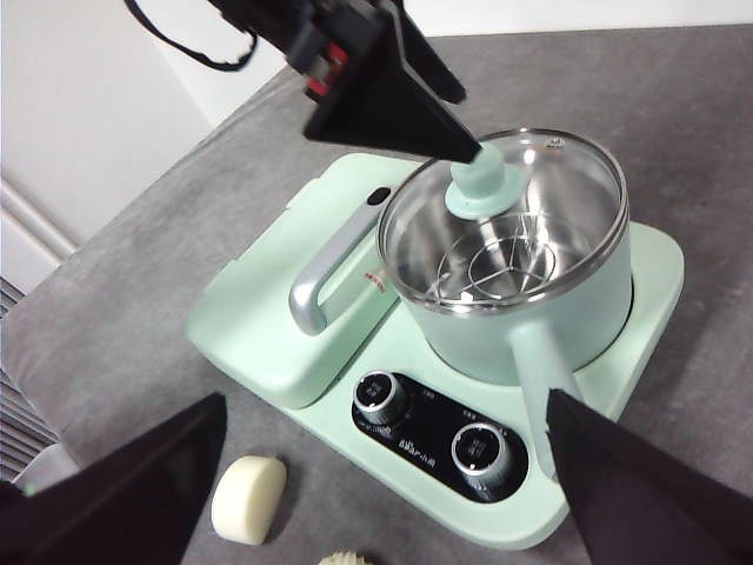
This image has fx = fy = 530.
Give me the position of the steamer, taking the gripper's closed fingertip point as the reference, in centimetres along the camera axes (x forward, y left, z up).
(16.4, -7.1, 1.5)
Express the location of the smooth bun relative to the camera as a 3D vector in centimetres, with the axes being x forward, y left, z up.
(39.6, 10.1, -16.2)
